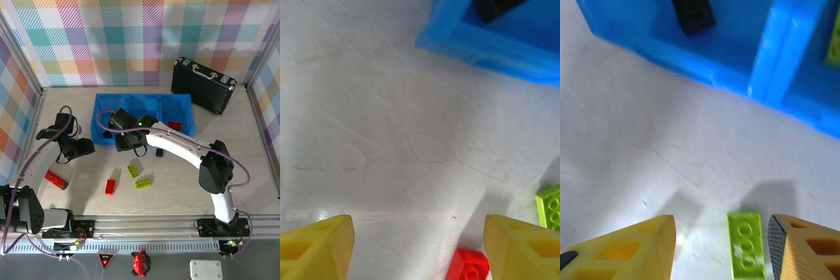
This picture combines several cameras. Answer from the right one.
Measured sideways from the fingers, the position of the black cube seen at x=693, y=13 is 25 mm left.
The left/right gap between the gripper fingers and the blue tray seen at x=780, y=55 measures 33 mm right.
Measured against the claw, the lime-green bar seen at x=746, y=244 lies right.
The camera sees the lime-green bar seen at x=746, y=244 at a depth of 217 mm.
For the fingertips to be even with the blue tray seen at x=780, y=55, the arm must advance 69 mm.
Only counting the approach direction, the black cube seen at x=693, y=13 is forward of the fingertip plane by 167 mm.
